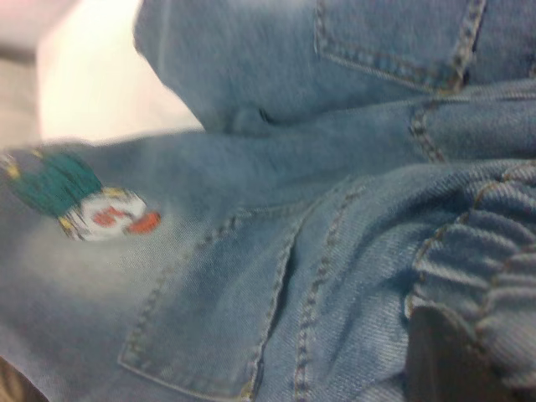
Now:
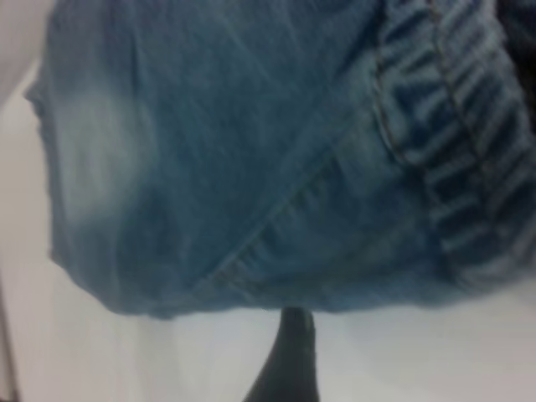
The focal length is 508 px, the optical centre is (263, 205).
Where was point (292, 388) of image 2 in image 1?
on the gripper
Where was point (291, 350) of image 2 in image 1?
on the gripper
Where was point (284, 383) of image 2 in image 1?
on the gripper
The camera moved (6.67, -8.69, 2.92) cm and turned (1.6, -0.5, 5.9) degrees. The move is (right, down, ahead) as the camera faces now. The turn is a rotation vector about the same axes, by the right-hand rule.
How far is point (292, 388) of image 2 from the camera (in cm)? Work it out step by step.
In image 1: it moves with the camera, so can't triangulate
Depth by eye ≈ 8.9 cm
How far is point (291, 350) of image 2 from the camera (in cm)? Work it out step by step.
In image 1: it moves with the camera, so can't triangulate
Depth by eye ≈ 10.3 cm
